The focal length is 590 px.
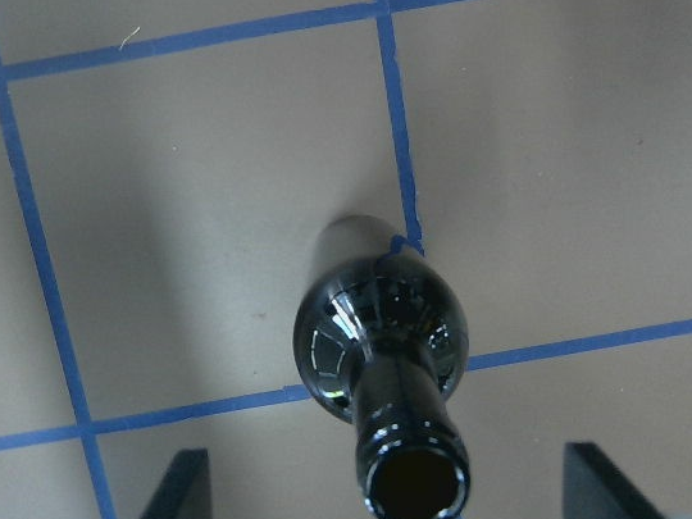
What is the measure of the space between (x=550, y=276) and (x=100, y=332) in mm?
300

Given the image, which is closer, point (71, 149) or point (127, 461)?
point (71, 149)

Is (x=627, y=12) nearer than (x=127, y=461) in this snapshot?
Yes

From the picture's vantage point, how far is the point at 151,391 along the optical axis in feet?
1.320

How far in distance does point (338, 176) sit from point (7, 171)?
0.685 feet

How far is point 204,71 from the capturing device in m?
0.360

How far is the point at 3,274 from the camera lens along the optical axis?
38.3 cm

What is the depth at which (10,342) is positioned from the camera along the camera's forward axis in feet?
1.287

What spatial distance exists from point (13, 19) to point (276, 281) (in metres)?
0.226

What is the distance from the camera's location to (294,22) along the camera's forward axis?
35.6cm

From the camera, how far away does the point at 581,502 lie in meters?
0.137

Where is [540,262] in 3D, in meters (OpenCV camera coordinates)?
(0.128, 0.002, 0.391)

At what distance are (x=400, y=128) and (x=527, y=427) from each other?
22.3 centimetres

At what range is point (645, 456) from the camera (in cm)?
42.3

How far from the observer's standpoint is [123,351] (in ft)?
1.299

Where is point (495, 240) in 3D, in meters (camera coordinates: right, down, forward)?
(0.098, -0.013, 0.387)

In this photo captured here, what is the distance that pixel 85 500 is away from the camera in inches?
16.44

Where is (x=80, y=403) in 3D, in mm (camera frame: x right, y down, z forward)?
(-180, 97, 403)

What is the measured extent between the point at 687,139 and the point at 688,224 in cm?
5.6

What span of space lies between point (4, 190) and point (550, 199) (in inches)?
13.72
